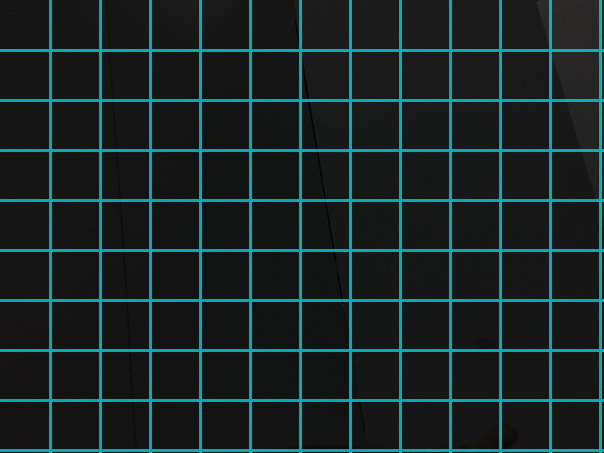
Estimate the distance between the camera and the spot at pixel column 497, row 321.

Maybe 85.5 centimeters.

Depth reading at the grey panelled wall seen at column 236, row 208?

It's 75.7 centimeters away.

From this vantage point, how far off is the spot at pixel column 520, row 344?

I'd estimate 84.2 centimeters.

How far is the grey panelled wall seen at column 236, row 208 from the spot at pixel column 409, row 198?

Looks like 30.6 centimeters.

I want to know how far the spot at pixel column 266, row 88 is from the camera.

Roughly 89.0 centimeters.

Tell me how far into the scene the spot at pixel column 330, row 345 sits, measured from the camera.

Approximately 84.9 centimeters.

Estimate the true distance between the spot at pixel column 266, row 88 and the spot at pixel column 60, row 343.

That's roughly 52.8 centimeters.

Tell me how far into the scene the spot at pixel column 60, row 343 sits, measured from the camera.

Its depth is about 49.6 centimeters.

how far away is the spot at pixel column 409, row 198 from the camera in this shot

About 91.9 centimeters.

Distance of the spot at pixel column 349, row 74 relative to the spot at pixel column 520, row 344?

Approximately 51.2 centimeters.

